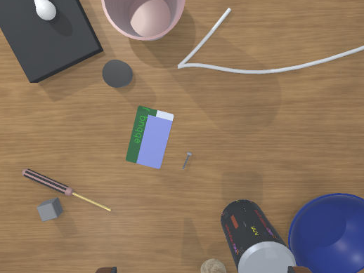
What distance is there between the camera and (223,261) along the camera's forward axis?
0.45m

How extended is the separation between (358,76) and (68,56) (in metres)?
0.41

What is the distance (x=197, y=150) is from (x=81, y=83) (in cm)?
19.6

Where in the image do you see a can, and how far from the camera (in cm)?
(256, 247), 31.0 cm

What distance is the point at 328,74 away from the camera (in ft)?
1.30

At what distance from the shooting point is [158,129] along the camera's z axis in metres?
0.40

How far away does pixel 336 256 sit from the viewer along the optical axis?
17.15 inches

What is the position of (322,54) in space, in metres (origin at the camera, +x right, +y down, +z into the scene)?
(0.198, -0.116, 0.389)

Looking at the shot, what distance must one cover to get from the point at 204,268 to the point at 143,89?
0.959 ft

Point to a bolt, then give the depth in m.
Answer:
[189,153], 0.403 m

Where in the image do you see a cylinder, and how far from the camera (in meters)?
(117, 74), 0.357 meters

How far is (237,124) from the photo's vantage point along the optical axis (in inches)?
15.92

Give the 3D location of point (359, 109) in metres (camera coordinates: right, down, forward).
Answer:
(0.260, -0.040, 0.407)

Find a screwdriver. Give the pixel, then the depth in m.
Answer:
[56,186], 0.400 m

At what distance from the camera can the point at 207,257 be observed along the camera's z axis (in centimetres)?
44.4

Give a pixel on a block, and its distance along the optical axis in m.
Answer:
(50, 209), 0.394 m

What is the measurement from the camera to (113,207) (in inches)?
16.62

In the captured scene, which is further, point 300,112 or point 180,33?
point 300,112

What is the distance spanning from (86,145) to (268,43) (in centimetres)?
30.0

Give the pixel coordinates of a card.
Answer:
(149, 137)

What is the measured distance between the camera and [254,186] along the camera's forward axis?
42.4 cm
